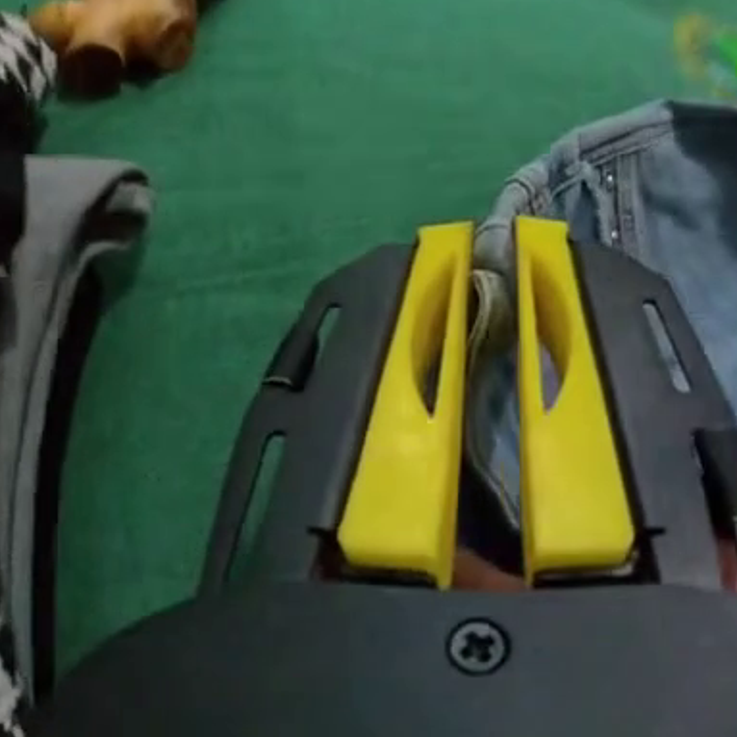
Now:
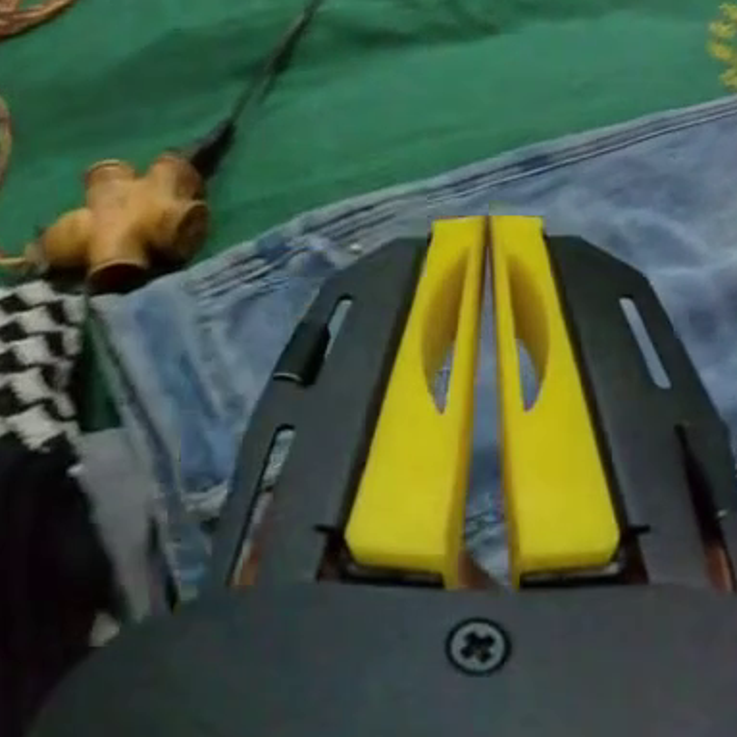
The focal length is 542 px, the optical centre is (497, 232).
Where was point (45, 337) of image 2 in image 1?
[15, 58]
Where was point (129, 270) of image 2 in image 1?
[109, 56]
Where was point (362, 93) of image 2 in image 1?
out of view
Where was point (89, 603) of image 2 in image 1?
out of view
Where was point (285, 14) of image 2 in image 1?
out of view
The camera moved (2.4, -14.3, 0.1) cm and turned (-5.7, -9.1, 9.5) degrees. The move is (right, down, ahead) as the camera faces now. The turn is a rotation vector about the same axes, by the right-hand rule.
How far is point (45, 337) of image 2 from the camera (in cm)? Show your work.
Match in image 1: (15, 58)
Lens distortion: too large to triangulate
Estimated depth ≈ 25.7 cm
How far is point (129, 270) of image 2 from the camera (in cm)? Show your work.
Match in image 1: (109, 56)
Lens distortion: too large to triangulate
Estimated depth ≈ 34.7 cm
